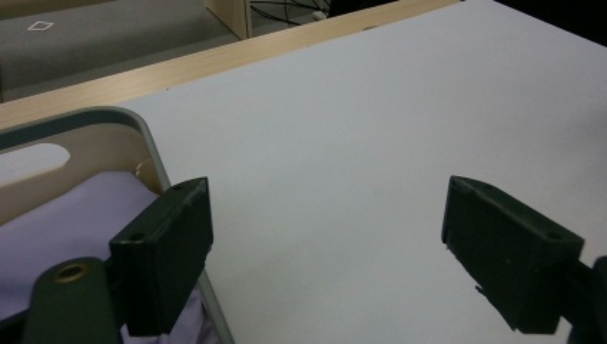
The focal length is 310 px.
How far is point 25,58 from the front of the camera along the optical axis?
5.227 ft

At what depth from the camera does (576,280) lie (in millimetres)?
63

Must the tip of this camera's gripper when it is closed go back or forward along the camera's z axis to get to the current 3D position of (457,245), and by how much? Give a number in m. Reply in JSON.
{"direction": "back", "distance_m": 0.021}

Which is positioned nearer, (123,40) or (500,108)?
(500,108)

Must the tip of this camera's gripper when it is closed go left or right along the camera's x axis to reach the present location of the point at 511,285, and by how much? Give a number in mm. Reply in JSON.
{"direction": "right", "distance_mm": 39}

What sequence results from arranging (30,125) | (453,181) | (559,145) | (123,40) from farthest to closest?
(123,40) → (559,145) → (30,125) → (453,181)

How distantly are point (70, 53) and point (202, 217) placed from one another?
6.788 feet

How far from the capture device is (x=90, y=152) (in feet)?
0.72

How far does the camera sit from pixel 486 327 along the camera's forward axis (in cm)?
20.8

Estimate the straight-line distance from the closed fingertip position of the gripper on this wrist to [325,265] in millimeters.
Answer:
134

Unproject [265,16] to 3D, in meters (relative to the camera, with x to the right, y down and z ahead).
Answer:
(-0.234, -0.984, 1.950)

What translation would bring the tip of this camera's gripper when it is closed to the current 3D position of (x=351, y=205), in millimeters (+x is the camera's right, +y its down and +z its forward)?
(32, 21, 154)

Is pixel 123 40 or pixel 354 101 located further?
pixel 123 40

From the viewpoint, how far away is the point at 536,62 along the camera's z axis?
0.44 metres

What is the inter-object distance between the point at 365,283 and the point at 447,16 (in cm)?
50.5

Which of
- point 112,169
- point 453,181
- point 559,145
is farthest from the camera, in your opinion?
point 559,145

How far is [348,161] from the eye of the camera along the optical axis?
0.30 meters

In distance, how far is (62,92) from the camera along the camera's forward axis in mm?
386

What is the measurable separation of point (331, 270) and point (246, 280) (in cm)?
6.2

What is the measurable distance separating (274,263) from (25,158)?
255mm

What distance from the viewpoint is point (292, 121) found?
337 millimetres

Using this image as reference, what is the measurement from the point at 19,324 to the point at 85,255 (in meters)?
0.15

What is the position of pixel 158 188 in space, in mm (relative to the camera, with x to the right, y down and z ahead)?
(-111, 12, 238)

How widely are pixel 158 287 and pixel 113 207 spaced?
0.17m

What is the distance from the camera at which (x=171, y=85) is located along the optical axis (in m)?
0.40

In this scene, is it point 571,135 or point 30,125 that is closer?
point 30,125

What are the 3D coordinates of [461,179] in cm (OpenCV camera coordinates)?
(4.8, 0.2, 9.3)
